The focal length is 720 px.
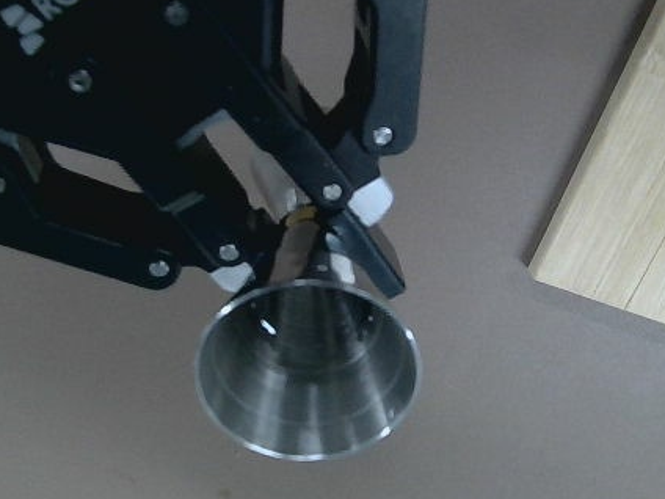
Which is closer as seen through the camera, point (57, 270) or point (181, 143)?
point (181, 143)

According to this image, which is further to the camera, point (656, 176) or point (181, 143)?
point (656, 176)

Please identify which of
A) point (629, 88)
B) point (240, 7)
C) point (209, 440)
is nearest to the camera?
point (240, 7)

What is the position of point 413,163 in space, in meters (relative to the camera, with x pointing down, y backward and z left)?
(-0.053, -0.455, -0.050)

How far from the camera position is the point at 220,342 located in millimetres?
183

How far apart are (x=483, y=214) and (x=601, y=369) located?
0.142 meters

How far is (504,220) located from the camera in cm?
46.5

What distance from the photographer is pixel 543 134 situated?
0.445 meters

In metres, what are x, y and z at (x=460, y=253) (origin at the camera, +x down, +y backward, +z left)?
(0.003, -0.474, -0.083)

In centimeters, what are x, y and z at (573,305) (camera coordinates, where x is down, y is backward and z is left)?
(3.7, -48.3, -16.0)

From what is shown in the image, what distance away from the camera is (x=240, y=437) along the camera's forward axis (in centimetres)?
18.0

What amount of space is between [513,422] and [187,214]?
0.379 m

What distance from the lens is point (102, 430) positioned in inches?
21.12

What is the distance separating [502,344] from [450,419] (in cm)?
6.9

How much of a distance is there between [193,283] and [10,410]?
181 mm

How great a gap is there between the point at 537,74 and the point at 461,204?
0.291 ft

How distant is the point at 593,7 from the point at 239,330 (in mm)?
325

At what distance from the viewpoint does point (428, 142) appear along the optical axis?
1.477ft

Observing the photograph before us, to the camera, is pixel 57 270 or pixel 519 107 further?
pixel 57 270

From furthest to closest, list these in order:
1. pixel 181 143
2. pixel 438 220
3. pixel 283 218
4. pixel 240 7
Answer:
pixel 438 220 > pixel 283 218 > pixel 181 143 > pixel 240 7

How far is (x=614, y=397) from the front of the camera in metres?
0.506

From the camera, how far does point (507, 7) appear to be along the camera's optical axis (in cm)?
42.2

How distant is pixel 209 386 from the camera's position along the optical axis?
0.583 ft
